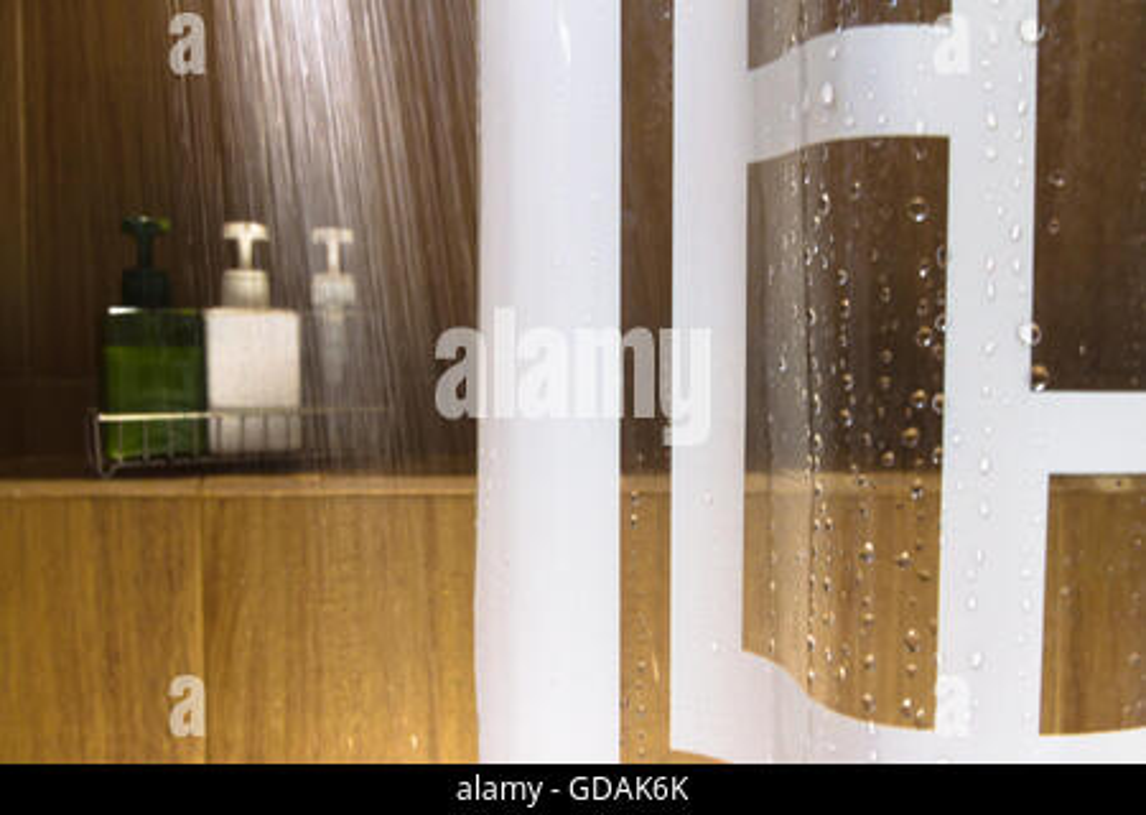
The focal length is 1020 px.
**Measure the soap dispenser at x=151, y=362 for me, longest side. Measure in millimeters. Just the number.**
194

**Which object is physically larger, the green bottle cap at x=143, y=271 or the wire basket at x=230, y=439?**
wire basket

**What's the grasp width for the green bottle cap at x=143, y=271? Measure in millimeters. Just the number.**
35

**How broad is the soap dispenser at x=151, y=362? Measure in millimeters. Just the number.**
81

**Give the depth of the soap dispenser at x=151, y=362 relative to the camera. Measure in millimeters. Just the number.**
826

